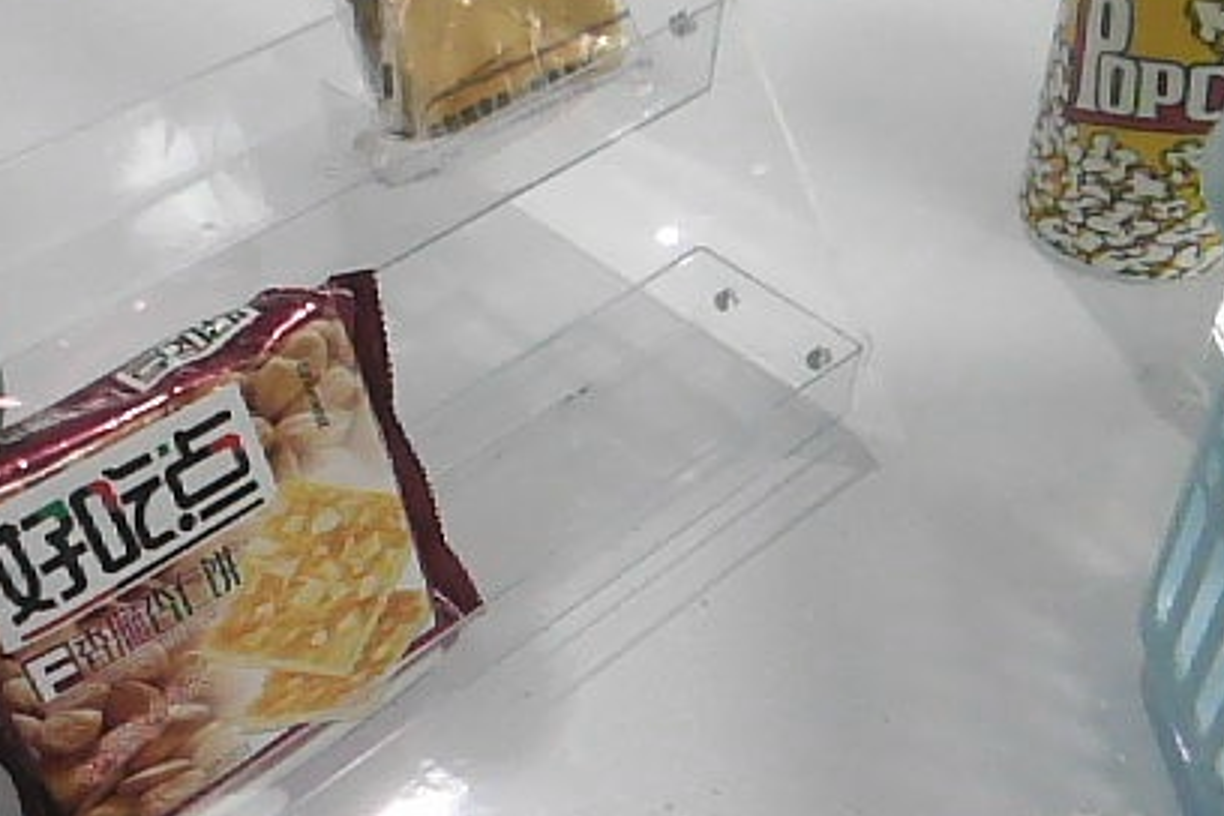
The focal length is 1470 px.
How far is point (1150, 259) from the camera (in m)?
0.570
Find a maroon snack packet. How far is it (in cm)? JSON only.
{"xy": [184, 571], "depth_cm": 37.3}
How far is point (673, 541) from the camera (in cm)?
49.7
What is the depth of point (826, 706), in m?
0.453
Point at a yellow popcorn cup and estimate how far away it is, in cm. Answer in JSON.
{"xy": [1156, 31], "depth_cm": 50.2}
